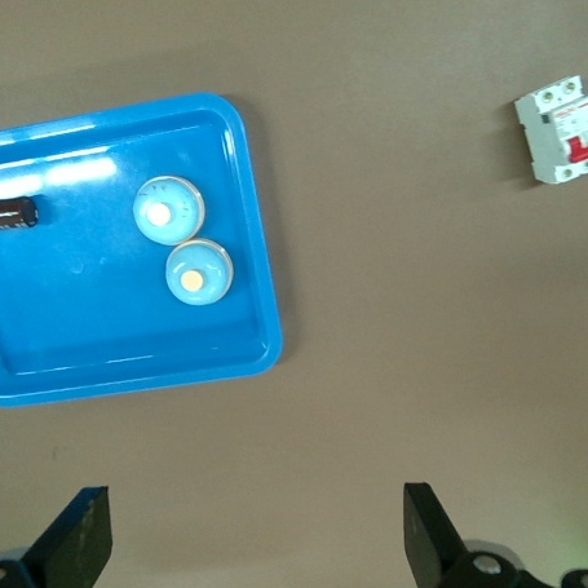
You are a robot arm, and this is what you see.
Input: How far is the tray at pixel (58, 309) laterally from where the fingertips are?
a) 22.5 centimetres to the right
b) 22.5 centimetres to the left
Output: b
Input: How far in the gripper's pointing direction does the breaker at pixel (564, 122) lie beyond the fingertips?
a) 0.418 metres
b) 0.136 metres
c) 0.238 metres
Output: c
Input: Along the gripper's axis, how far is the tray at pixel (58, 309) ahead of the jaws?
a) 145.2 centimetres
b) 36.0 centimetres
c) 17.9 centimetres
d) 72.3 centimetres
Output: b
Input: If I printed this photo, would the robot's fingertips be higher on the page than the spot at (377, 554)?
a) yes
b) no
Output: a
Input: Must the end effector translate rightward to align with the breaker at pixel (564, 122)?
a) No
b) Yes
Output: b
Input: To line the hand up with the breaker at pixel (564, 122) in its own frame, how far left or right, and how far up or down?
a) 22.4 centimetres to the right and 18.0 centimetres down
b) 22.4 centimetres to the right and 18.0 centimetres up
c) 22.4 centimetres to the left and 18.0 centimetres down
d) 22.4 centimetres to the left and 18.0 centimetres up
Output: b
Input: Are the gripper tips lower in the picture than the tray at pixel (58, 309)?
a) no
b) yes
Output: b
